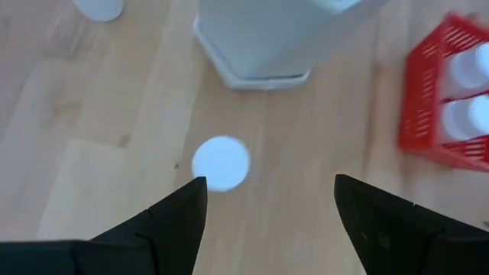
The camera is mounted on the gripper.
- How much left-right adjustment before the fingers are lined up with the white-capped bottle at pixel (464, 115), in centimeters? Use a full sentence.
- To be in line with the white-capped bottle at pixel (464, 115), the fingertips should slide 19.3 cm right.
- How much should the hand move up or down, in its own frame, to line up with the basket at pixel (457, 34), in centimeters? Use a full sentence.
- The up/down move of the end effector in its own frame that lines it up with the basket at pixel (457, 34) is 7.2 cm up.
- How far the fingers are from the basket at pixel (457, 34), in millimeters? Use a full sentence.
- The gap between the jaw tips and the basket at pixel (457, 34) is about 305 mm.
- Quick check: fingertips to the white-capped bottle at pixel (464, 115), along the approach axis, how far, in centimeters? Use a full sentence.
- Along the gripper's pointing direction, the white-capped bottle at pixel (464, 115) lies ahead of the fingertips by 12.7 cm.
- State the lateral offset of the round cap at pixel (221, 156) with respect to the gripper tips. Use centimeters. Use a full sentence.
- Laterally, the round cap at pixel (221, 156) lies away from the gripper tips by 2.7 cm left.
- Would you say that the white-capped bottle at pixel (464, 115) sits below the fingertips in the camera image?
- No.
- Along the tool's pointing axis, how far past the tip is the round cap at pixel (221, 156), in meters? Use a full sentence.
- Looking down the gripper's axis, the fingertips are behind the round cap at pixel (221, 156) by 0.053 m.
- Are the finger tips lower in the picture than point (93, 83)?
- Yes.
